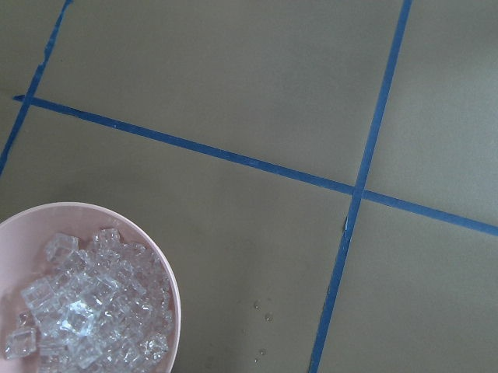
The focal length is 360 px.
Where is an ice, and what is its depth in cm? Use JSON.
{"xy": [21, 341], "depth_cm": 34.4}
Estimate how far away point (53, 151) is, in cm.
41.9
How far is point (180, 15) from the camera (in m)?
0.442
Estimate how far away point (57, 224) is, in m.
0.345
